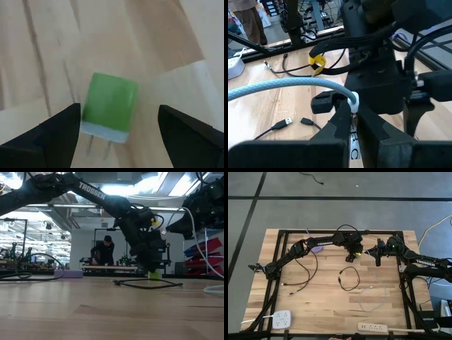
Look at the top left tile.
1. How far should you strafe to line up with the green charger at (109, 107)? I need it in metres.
0.007 left
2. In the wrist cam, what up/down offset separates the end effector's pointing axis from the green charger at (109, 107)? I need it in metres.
0.007 up
